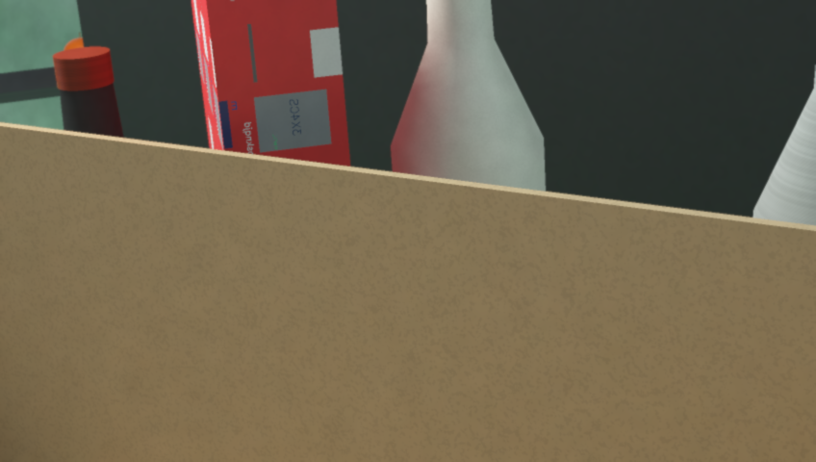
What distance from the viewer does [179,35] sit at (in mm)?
1189

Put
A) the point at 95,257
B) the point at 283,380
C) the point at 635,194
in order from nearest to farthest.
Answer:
the point at 283,380 < the point at 95,257 < the point at 635,194

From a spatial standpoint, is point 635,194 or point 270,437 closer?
point 270,437

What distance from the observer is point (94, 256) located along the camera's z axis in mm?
620

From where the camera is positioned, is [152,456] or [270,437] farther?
[152,456]

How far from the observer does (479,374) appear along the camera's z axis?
0.52 metres

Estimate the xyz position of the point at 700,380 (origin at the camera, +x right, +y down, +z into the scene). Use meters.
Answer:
(0.101, 0.052, 0.465)

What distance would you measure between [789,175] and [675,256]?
0.09m

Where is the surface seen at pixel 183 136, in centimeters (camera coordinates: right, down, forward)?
(-20.4, -8.6, 122.7)

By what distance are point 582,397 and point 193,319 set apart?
190 millimetres

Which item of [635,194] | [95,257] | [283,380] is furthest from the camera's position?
[635,194]

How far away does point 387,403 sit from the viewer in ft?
1.80

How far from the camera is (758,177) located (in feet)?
3.00

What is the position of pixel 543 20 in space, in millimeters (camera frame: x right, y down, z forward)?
(97, -152, 973)

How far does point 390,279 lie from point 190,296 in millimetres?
111

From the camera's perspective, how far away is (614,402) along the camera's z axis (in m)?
0.49

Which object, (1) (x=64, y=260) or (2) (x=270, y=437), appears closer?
(2) (x=270, y=437)

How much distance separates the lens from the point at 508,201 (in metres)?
0.48

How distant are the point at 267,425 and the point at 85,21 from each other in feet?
2.48

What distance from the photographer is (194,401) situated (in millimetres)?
614

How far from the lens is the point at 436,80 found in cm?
64.1

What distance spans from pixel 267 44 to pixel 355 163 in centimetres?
54.6

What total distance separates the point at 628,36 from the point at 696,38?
0.164ft
